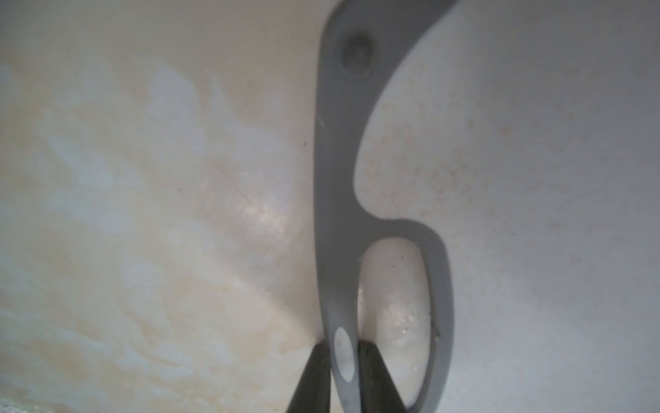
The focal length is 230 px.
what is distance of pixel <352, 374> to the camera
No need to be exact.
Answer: About 9cm.
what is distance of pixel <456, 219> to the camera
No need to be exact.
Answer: About 6cm.
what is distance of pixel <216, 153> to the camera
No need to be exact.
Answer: About 6cm.
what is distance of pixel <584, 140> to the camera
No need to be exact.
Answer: About 5cm.
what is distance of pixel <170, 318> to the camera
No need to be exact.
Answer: About 9cm.
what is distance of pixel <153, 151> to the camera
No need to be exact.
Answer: About 6cm.
